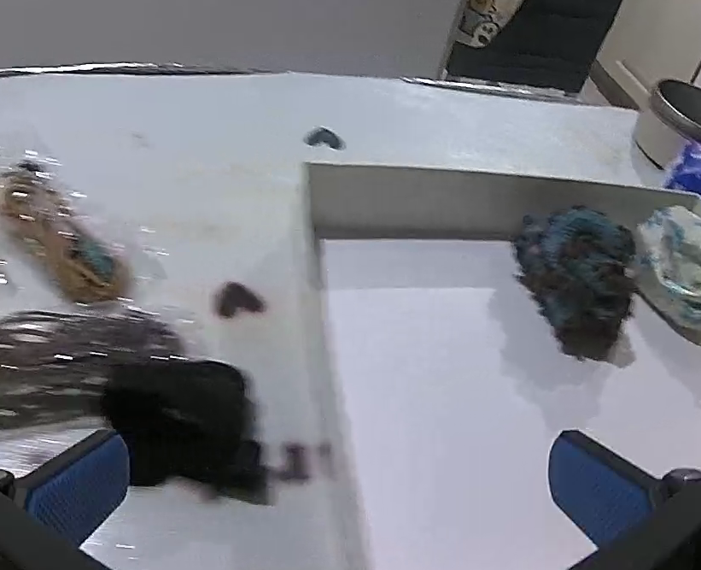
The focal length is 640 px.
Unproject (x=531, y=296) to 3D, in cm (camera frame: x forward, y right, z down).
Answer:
(40.2, 11.7, 0.7)

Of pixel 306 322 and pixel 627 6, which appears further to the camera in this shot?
pixel 627 6

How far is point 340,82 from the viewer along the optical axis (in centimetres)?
53.5

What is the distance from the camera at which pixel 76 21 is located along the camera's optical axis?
1.004 meters

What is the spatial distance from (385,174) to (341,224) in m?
0.043

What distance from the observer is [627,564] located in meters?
0.070

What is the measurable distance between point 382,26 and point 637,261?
0.888m

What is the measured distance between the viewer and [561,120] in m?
0.577

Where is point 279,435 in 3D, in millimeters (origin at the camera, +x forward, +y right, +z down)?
(307, -35, 74)

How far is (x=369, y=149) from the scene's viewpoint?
477 millimetres

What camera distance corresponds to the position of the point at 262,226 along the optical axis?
15.82 inches

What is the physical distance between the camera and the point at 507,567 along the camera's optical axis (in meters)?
0.277

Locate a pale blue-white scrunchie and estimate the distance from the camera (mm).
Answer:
(686, 276), 399 mm

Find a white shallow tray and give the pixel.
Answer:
[311,212]

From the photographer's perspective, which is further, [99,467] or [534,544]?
[534,544]

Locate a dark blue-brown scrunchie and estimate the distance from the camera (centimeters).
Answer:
[575,285], 35.7 centimeters

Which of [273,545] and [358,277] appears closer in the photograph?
[273,545]

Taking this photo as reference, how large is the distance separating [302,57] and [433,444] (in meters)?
1.007

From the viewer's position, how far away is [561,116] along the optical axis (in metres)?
0.583

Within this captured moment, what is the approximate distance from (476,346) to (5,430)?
0.856 ft
